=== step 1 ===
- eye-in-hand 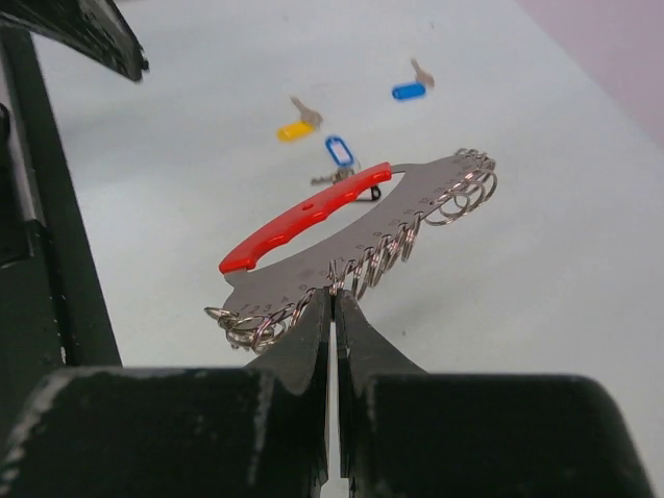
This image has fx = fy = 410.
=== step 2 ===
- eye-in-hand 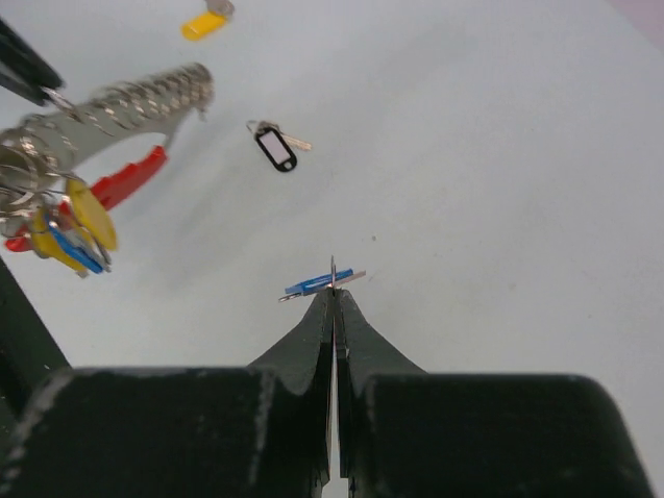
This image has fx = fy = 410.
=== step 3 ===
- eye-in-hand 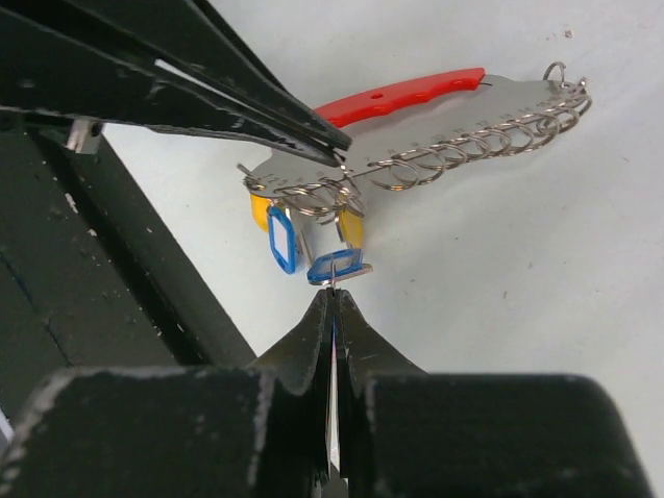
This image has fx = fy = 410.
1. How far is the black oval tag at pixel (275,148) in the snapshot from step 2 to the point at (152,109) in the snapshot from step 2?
18.2 centimetres.
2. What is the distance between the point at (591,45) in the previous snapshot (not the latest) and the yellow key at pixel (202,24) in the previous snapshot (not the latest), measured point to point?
43.9 centimetres.
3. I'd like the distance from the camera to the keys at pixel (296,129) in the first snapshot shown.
49.5 centimetres.
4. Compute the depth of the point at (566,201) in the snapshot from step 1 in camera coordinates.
48.3 centimetres.
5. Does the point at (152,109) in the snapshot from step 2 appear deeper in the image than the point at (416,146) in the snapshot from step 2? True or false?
False.
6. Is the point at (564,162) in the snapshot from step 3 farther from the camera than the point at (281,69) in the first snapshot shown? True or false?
False.
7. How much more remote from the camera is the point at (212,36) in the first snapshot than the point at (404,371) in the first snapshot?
48.2 centimetres.
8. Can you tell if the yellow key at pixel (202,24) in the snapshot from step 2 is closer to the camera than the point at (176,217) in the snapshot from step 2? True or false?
False.
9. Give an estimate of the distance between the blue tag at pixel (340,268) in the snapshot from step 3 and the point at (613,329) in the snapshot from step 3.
15.7 centimetres.
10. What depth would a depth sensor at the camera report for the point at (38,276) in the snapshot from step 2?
31.0 centimetres.
